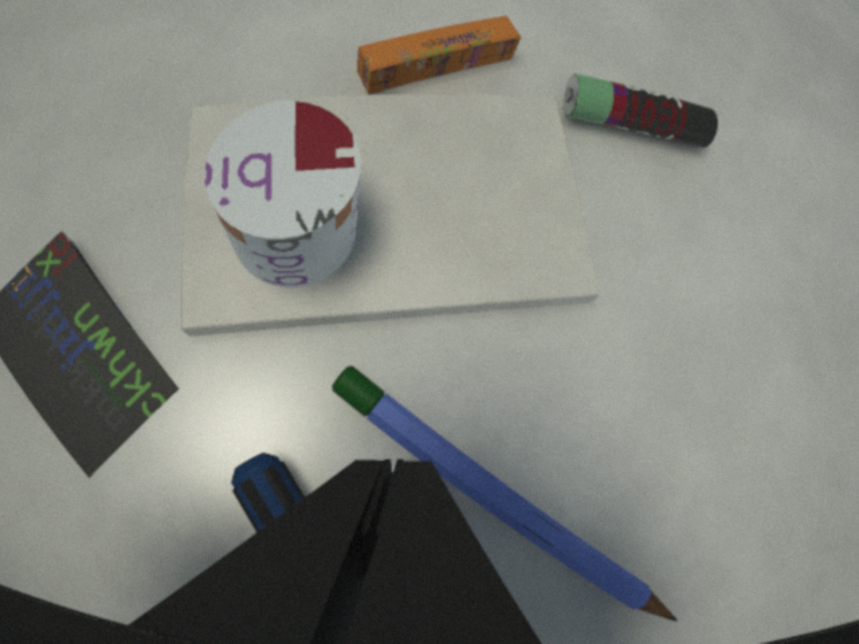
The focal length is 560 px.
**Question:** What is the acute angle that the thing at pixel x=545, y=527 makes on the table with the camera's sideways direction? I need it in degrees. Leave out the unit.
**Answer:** 38

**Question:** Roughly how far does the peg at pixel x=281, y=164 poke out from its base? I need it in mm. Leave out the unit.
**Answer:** 39

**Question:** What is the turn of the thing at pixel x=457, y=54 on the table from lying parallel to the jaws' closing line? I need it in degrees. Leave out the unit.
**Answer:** 26

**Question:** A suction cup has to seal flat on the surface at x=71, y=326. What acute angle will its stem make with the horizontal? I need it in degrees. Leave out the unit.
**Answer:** 81

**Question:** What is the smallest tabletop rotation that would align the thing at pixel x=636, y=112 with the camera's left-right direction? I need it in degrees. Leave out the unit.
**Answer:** 3

